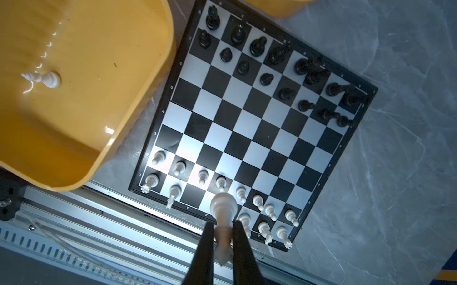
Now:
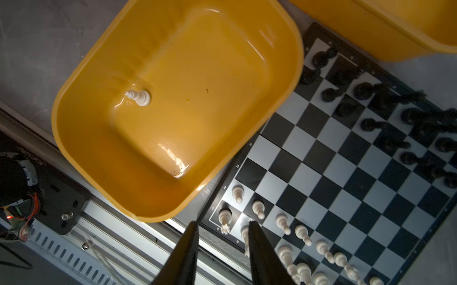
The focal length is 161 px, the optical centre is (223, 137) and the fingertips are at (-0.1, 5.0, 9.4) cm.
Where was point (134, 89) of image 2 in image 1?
[40, 71]
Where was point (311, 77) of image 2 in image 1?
[209, 39]
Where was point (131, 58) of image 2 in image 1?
[25, 40]
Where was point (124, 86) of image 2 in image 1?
[27, 69]
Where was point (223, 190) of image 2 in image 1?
[146, 157]
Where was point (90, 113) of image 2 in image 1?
out of view
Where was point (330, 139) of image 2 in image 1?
[235, 97]
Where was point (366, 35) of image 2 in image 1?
out of view
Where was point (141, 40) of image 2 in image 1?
[29, 20]
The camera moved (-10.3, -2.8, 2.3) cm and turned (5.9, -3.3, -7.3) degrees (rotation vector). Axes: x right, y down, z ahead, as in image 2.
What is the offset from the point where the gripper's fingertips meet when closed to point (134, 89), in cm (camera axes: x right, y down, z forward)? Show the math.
In image 1: (40, 71)
Lens distortion: small
Without the rotation = (40, 71) rotated by (-5.9, 3.3, 7.3) degrees = (74, 73)
Shift in x = 74 - 134 = -60 px
Pixels from centre = 74 - 223 = -149 px
Depth = (focal length × move right - pixels from centre × move ahead) / shift = (161 × (-10.3) - (-149) × 2.3) / (-60) = (-1658.3 - (-342.7)) / (-60) = -1315.6 / (-60) = 21.9 cm
Right of the camera ≈ -12.0 cm
Down from the camera ≈ -6.2 cm
From the fingertips = (right, down, depth) - fingertips = (-12.0, -6.2, 21.9) - (-0.1, 5.0, 9.4) = (-11.9, -11.2, 12.5) cm
Between the fingers? no
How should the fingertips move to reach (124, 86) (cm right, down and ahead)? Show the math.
In image 1: (27, 69)
Lens distortion: small
Without the rotation = (27, 69) rotated by (-5.9, 3.3, 7.3) degrees = (64, 70)
Shift in x = 64 - 124 = -60 px
Pixels from centre = 64 - 223 = -159 px
Depth = (focal length × move right - pixels from centre × move ahead) / shift = (161 × (-10.3) - (-159) × 2.3) / (-60) = (-1658.3 - (-365.7)) / (-60) = -1292.6 / (-60) = 21.5 cm
Right of the camera ≈ -13.2 cm
Down from the camera ≈ -6.5 cm
From the fingertips = (right, down, depth) - fingertips = (-13.2, -6.5, 21.5) - (-0.1, 5.0, 9.4) = (-13.1, -11.5, 12.1) cm
Between the fingers? no
